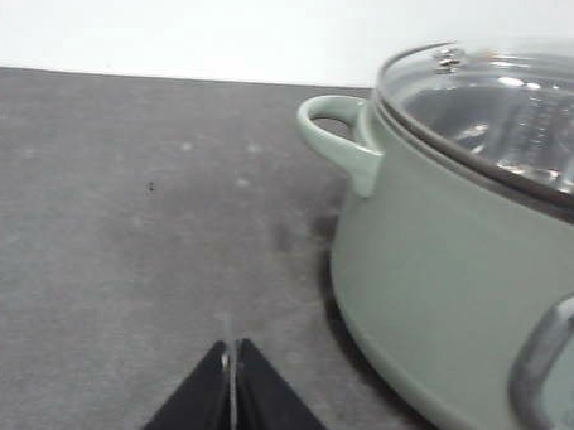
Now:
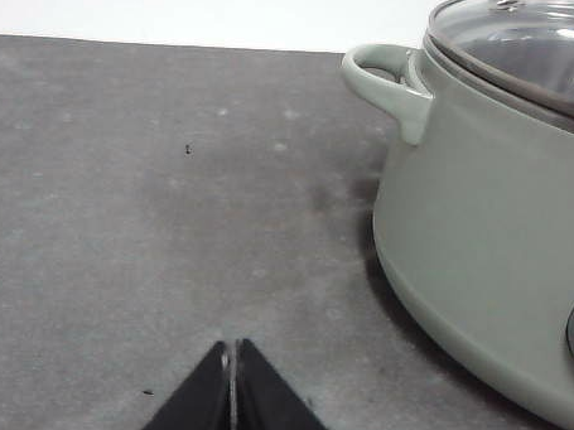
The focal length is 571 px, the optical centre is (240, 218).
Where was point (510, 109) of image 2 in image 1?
[451, 172]
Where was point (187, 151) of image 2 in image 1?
[150, 189]
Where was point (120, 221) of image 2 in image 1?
[82, 263]
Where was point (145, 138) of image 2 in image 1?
[109, 174]
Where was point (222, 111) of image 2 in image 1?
[186, 146]
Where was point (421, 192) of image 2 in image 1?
[374, 243]
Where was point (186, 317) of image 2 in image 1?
[147, 364]
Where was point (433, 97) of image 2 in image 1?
[381, 154]
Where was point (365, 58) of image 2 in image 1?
[317, 112]
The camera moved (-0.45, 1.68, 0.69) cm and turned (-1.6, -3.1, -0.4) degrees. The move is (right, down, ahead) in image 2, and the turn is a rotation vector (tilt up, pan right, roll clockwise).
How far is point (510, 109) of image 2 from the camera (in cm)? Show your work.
Same point in image 1: (451, 172)
Lens distortion: small
With the camera's turn undone = (451, 172) rotated by (1.6, 3.1, 0.4) degrees = (488, 156)
Disparity in y = 156 - 109 = 47 px
Pixels from centre = 156 - 218 = -62 px
Depth = (focal length * move down - pixels from centre * move ahead) / disparity = (571 * 1.68 - (-62) * 0.69) / 47 = (959.28 - (-42.78)) / 47 = 1002.06 / 47 = 21.3 cm
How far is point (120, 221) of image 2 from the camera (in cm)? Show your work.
Same point in image 1: (82, 263)
Lens distortion: small
With the camera's turn undone = (82, 263) rotated by (1.6, 3.1, 0.4) degrees = (115, 246)
Disparity in y = 246 - 221 = 25 px
Pixels from centre = 246 - 218 = 28 px
Depth = (focal length * move down - pixels from centre * move ahead) / disparity = (571 * 1.68 - 28 * 0.69) / 25 = (959.28 - 19.32) / 25 = 939.96 / 25 = 37.6 cm
